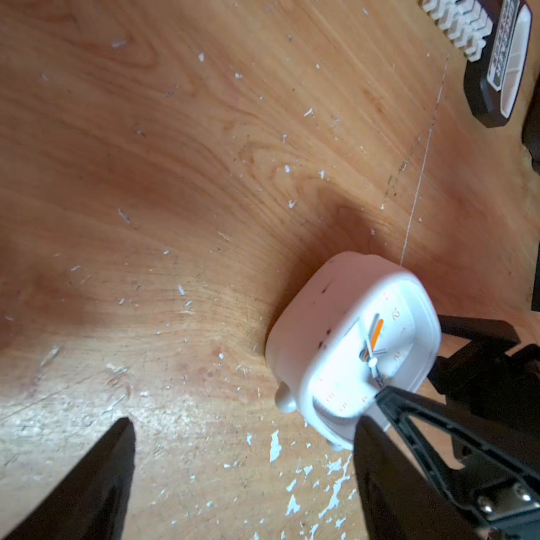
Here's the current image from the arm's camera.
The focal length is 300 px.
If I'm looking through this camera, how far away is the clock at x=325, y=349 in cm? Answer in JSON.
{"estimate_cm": 14.4}
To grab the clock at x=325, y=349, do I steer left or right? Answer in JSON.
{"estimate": "right"}
